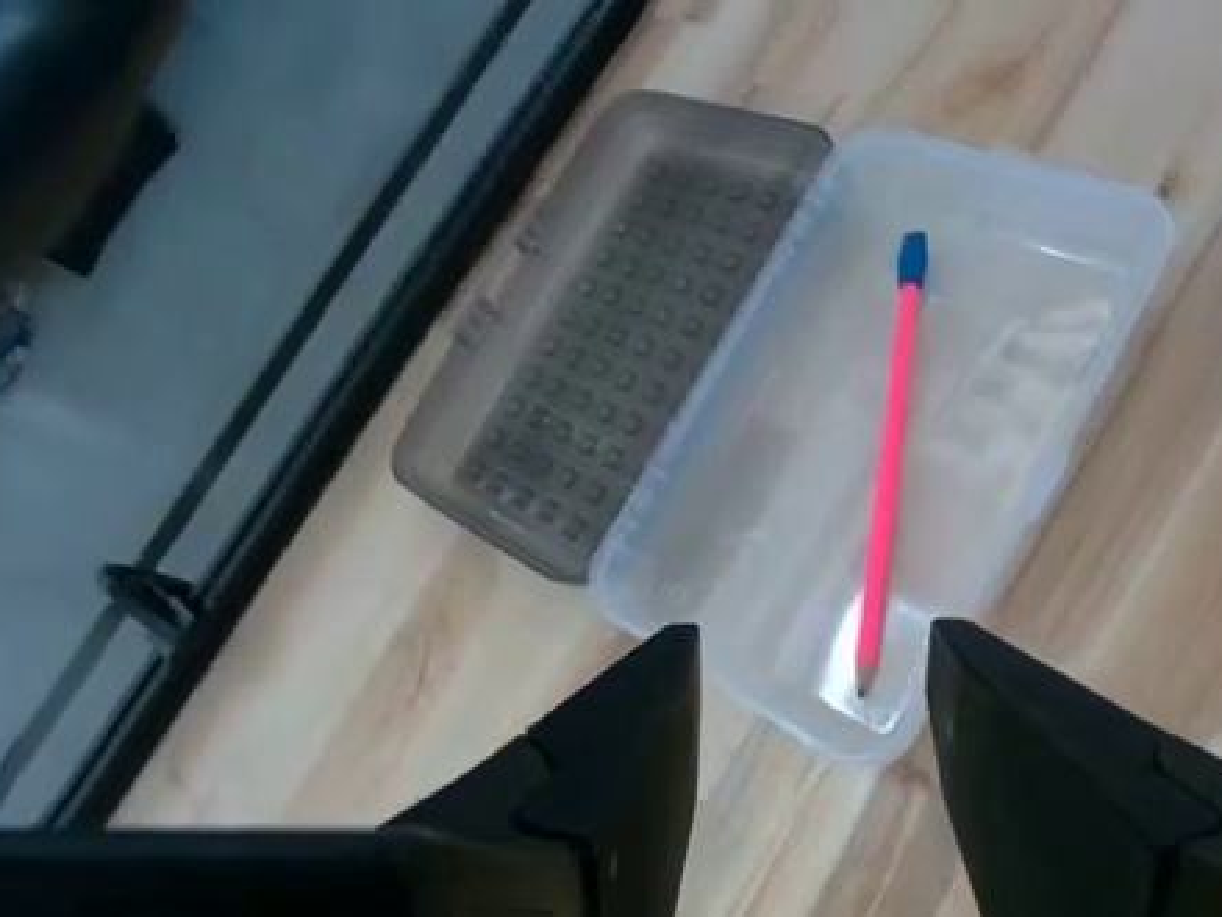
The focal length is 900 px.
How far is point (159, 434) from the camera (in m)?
2.129
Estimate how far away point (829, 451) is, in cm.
35.4
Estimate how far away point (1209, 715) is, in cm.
27.6
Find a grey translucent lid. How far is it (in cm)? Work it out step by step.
Pixel: (626, 329)
Edges: (475, 532), (722, 107)
Size in pixels = √((722 - 475)² + (532 - 107)²) = 492 px
True size ≈ 22.1 cm
Distance = focal length · true size / size in pixels = 900 · 22.1 / 492 = 40.4 cm
